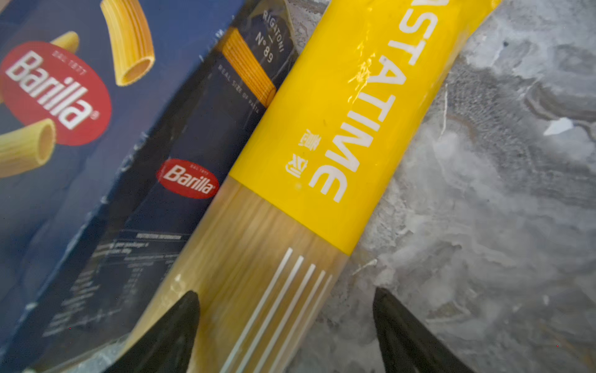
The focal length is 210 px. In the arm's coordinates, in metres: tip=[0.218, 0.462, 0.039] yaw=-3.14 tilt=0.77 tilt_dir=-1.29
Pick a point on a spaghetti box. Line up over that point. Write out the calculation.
Spaghetti box: at (139, 87)
Spot straight below the gripper: (281, 301)
Offset right in the image ≈ -0.045 m
Offset up in the image ≈ 0.079 m
Image right, in the arm's axes = (cos(yaw), sin(yaw)) = (cos(-3.14), sin(-3.14)) = (-1.000, -0.002)
Image up, in the arm's axes = (-sin(yaw), cos(yaw)) = (0.002, -1.000)
Move = offset right · image right + offset up · image up = -0.045 · (-1.000, -0.002) + 0.079 · (0.002, -1.000) = (0.045, -0.079) m
New position = tip + move = (0.218, 0.462) + (0.045, -0.079) = (0.263, 0.383) m
Length of the move = √(0.045² + (-0.079)²) = 0.091 m
Lined up before the move (within 0.02 m)? 0.091 ≥ 0.02, so no
